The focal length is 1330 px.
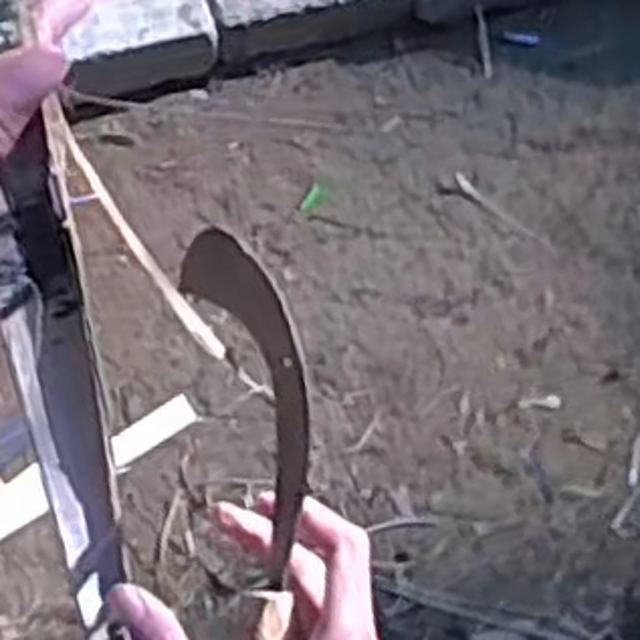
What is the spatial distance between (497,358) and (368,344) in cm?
12.3

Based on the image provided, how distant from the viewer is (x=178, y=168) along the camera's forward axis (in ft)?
4.338

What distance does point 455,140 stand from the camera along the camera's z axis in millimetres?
1356

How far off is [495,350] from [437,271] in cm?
10.3

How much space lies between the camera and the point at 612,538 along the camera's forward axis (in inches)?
44.90

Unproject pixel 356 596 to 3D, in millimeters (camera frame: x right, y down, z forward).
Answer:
(14, 110, 525)

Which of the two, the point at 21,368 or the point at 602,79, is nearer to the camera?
the point at 21,368

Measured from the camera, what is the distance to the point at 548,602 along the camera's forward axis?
1.106m

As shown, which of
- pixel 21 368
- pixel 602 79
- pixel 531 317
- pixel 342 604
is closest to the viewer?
pixel 21 368

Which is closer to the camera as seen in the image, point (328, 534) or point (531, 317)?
point (328, 534)

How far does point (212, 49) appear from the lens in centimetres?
132.4

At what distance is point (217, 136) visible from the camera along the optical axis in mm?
1347

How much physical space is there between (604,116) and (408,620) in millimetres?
558

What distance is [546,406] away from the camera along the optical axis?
1187 mm

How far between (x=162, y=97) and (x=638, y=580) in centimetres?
67.5

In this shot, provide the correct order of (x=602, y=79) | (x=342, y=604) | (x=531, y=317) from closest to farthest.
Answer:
1. (x=342, y=604)
2. (x=531, y=317)
3. (x=602, y=79)

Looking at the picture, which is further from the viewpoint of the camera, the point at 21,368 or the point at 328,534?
the point at 328,534

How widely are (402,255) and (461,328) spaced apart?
3.84 inches

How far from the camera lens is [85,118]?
1.357 metres

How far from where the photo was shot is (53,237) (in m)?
0.368

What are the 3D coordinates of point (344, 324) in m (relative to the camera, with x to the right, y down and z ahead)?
(0.023, 0.004, 1.267)

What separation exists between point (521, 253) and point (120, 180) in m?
0.397

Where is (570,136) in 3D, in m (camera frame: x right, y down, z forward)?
(0.252, -0.185, 1.343)
